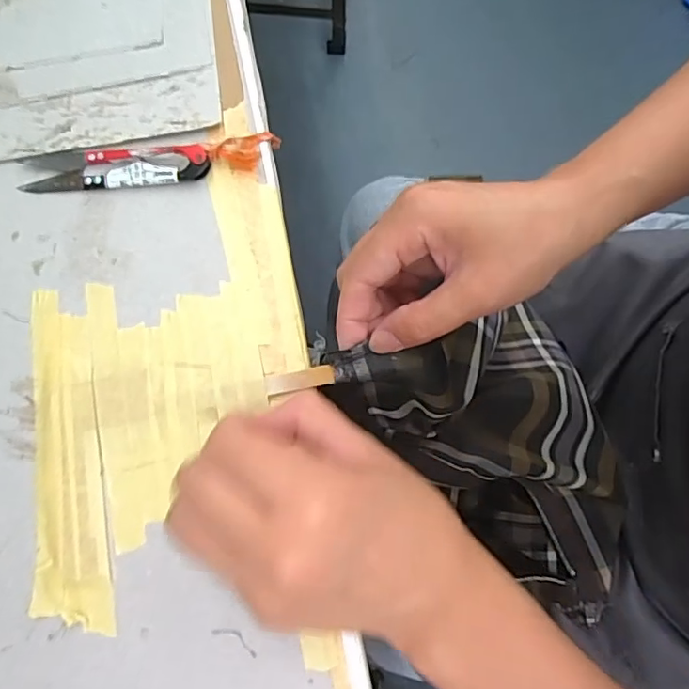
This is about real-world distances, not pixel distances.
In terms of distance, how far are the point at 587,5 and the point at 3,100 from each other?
51.90 inches

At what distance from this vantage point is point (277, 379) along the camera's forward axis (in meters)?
0.270

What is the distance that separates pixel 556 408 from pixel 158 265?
0.274m

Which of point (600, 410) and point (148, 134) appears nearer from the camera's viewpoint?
point (148, 134)

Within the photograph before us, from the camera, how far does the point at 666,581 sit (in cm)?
37.1

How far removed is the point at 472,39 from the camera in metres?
1.224

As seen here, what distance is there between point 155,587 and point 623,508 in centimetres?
31.5

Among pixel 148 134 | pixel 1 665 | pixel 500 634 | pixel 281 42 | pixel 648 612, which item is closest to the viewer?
pixel 500 634

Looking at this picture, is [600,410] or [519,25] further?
[519,25]

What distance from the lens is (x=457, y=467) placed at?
1.130 ft

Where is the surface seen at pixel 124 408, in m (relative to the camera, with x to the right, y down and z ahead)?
(-0.107, 0.031, 0.267)

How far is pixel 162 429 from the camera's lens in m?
0.264

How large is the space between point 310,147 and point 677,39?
827 millimetres

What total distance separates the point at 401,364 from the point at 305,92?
41.40 inches

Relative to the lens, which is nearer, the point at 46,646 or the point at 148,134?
the point at 46,646

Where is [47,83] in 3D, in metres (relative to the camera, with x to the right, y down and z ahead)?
(-0.175, -0.154, 0.319)

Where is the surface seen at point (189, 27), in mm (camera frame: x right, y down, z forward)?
(-94, -192, 330)

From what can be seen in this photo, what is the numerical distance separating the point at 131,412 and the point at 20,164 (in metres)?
0.159

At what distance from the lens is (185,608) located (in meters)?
0.244

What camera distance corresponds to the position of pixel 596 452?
393 millimetres

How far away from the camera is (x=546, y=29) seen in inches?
48.20

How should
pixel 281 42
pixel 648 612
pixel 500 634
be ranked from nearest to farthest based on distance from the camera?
pixel 500 634
pixel 648 612
pixel 281 42

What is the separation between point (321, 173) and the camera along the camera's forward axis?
1112 mm
